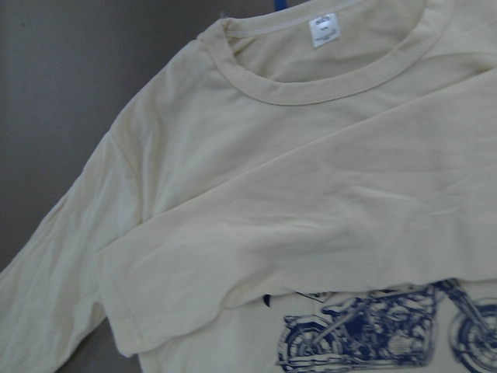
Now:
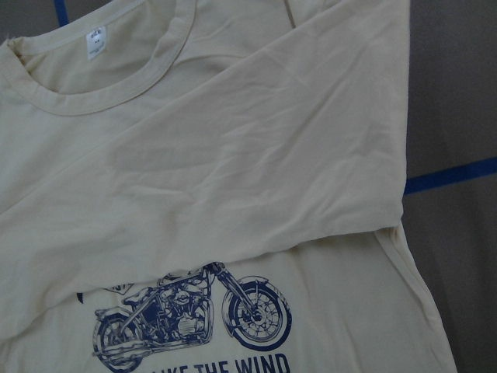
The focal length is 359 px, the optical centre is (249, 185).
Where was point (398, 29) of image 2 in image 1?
out of view
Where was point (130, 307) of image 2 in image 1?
[329, 317]
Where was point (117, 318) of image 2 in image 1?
[312, 327]
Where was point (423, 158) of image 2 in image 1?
out of view
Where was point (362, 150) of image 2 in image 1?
out of view
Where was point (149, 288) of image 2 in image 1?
[357, 299]
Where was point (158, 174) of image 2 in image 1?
[387, 176]
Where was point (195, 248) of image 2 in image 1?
[431, 262]
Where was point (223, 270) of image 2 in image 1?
[457, 288]
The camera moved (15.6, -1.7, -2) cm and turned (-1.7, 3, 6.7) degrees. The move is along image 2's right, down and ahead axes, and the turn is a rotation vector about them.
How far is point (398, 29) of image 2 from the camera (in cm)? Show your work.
In image 1: out of view, so can't triangulate
Estimated depth ≈ 22.4 cm
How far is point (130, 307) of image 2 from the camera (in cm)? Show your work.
In image 1: (329, 317)
Lens distortion: small
With the camera's turn undone = (329, 317) rotated by (1.7, -3, -6.7) degrees = (323, 295)
Parallax in x = 323 - 130 = 193 px
Pixels from centre = 323 - 249 = 74 px
Depth = (focal length × move right - pixels from centre × move ahead) / parallax = (359 × 15.6 - 74 × (-2)) / 193 = (5600.4 - (-148)) / 193 = 5748.4 / 193 = 29.8 cm
